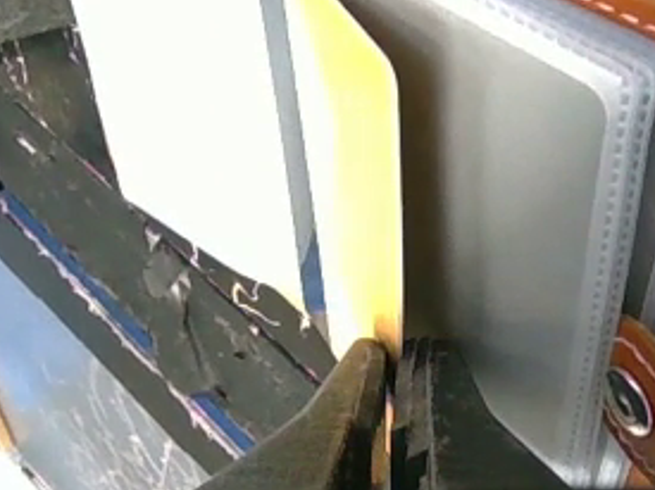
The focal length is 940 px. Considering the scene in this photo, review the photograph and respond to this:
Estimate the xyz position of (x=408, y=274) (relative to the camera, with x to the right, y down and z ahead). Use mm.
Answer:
(12, 4, 139)

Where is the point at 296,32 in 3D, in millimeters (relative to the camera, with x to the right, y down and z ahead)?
(-4, -31, 137)

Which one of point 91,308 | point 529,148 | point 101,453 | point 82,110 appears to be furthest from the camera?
point 101,453

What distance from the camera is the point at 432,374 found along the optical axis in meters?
0.121

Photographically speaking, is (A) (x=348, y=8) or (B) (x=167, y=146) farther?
(B) (x=167, y=146)

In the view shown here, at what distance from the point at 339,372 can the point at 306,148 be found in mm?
41

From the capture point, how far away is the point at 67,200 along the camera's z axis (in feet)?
1.050

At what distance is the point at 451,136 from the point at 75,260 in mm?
255

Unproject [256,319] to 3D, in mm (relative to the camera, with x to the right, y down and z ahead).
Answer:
(-17, 19, 239)

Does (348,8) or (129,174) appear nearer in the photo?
(348,8)

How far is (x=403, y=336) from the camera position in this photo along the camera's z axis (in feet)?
0.484

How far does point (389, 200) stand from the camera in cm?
12.4

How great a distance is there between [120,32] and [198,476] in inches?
8.91

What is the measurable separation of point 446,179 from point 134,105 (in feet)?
0.314

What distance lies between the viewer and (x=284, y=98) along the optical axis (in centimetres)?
15.3

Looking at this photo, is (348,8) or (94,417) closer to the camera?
(348,8)

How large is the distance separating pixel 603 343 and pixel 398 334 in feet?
0.113

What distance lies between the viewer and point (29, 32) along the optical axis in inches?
8.20

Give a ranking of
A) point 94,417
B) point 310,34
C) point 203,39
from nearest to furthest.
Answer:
point 310,34 → point 203,39 → point 94,417

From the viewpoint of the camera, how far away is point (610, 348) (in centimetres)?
11.4

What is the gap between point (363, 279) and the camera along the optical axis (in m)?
0.146

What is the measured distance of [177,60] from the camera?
17.3 cm

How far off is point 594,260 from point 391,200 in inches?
1.15
